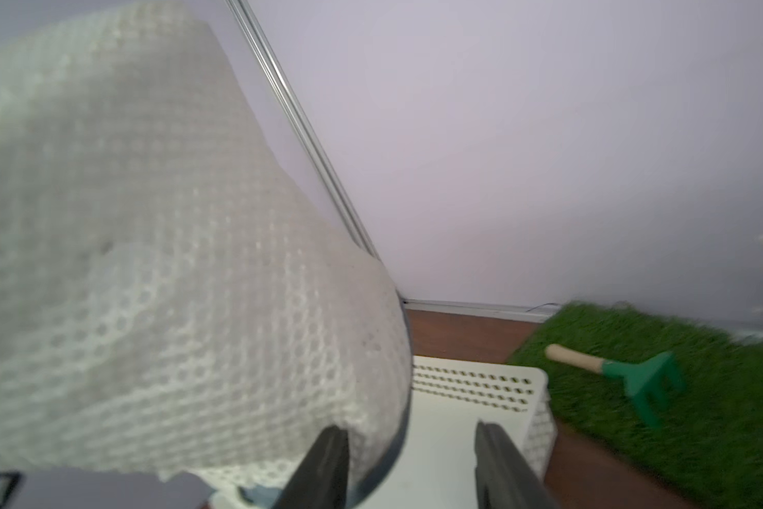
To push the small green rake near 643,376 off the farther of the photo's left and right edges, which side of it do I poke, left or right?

Right.

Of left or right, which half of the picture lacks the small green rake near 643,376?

Left.

